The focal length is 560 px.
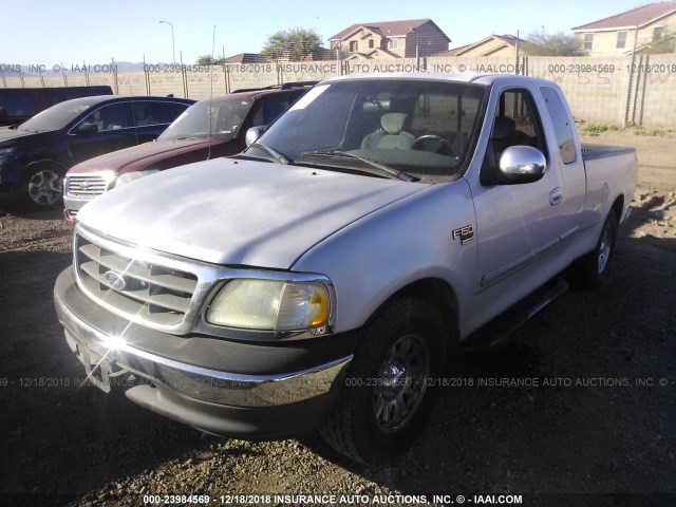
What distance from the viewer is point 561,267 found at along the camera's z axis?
166 inches

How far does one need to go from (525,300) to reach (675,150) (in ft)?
42.9

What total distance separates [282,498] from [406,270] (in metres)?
1.19

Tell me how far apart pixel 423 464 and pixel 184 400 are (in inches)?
50.7

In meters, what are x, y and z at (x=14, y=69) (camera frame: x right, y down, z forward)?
(-14.99, -8.54, 25.91)

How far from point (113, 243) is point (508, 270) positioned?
2.20 m

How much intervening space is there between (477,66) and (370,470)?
63.4ft

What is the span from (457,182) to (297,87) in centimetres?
627

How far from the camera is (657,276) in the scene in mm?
5520

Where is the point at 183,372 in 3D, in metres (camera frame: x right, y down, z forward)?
(-0.60, 0.46, 2.18)

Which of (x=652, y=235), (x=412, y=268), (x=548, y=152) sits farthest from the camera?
(x=652, y=235)

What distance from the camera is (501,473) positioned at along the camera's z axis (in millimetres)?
2750

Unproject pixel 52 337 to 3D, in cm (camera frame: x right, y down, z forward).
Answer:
(-205, 60, 401)

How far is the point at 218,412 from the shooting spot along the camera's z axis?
2.19 meters

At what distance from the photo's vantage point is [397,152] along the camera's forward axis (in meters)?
3.30

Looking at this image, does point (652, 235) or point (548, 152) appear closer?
point (548, 152)

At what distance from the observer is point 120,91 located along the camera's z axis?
28766 mm

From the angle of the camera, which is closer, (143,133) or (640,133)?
(143,133)

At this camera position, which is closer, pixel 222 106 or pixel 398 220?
pixel 398 220

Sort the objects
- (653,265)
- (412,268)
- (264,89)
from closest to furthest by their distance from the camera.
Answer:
(412,268) < (653,265) < (264,89)

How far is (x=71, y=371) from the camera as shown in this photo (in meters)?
3.54

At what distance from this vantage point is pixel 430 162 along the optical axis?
3166 mm

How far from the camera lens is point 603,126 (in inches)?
707
